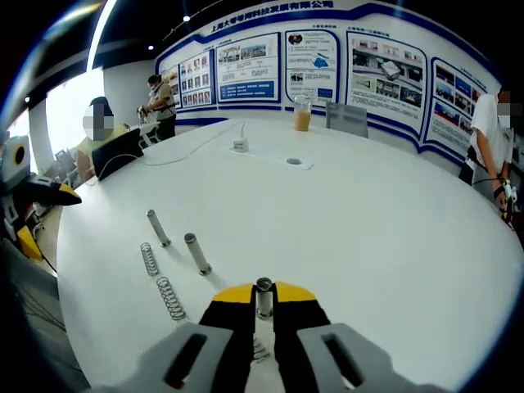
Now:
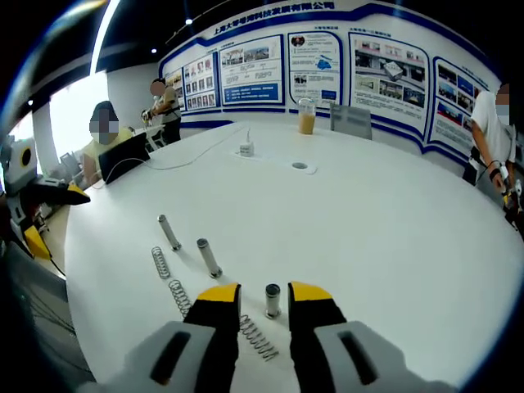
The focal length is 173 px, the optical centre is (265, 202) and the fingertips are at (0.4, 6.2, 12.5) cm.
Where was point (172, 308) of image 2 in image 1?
[160, 306]
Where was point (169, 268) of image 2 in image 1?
[157, 265]
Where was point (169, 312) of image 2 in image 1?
[158, 311]
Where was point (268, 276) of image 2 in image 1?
[257, 271]
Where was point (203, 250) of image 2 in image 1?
[191, 245]
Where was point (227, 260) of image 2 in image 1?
[218, 257]
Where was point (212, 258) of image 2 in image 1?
[201, 254]
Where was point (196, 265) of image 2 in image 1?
[185, 262]
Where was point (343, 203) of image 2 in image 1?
[339, 200]
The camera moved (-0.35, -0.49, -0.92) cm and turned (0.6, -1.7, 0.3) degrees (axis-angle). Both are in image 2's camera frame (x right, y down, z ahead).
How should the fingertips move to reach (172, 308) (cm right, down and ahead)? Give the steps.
Match in image 1: (160, 306)
Lens distortion: too large to triangulate
Estimated depth ≈ 14.7 cm
Right of the camera ≈ -10.5 cm
Down from the camera ≈ 12.0 cm
Offset = (right, down, depth) − fingertips = (-10.5, 12.0, 14.7) − (0.4, 6.2, 12.5) = (-10.9, 5.8, 2.2) cm
Between the fingers? no
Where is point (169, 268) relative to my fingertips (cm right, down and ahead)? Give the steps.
Match in image 1: (157, 265)
Lens distortion: too large to triangulate
Estimated depth ≈ 19.2 cm
Right of the camera ≈ -12.9 cm
Down from the camera ≈ 8.9 cm
Offset = (right, down, depth) − fingertips = (-12.9, 8.9, 19.2) − (0.4, 6.2, 12.5) = (-13.3, 2.7, 6.7) cm
Between the fingers? no
